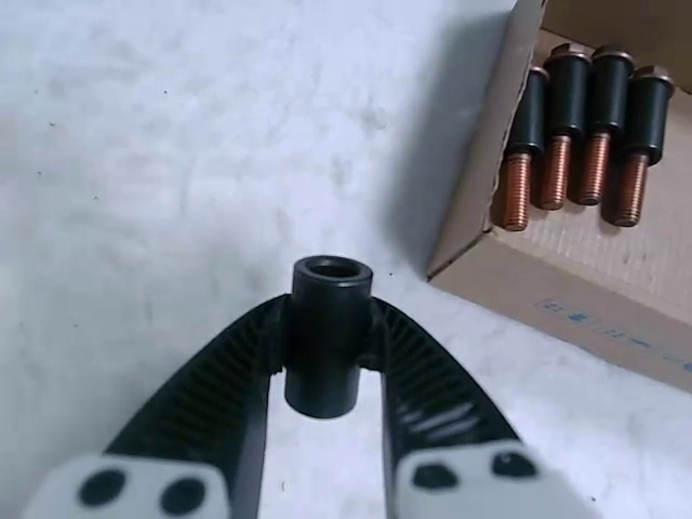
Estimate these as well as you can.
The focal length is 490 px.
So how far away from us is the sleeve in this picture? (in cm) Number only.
11.8

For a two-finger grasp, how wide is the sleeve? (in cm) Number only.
2.1

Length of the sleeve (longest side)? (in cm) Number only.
4.2

